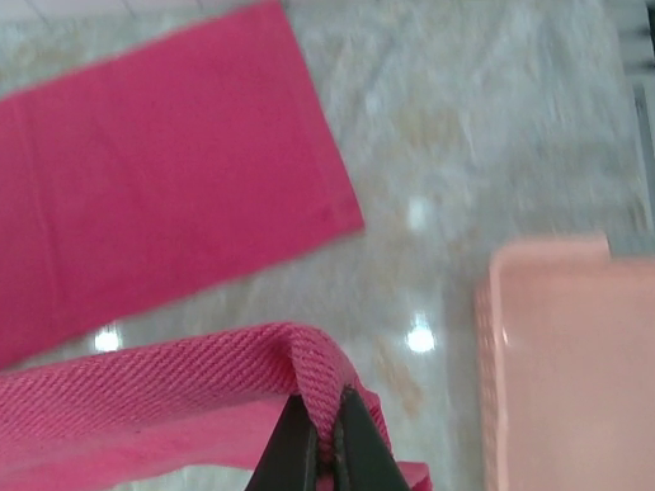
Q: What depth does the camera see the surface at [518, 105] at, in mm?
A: The camera is 376 millimeters from the surface at [518, 105].
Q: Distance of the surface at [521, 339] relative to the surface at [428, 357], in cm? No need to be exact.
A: Somewhere around 6 centimeters.
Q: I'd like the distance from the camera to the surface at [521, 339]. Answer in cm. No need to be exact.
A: The surface at [521, 339] sits about 34 centimeters away.
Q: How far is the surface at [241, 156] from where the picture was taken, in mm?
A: Somewhere near 381 millimeters.
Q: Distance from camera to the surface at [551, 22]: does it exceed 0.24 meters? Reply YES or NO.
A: YES
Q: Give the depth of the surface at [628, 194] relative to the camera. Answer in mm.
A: Maybe 360 millimeters.
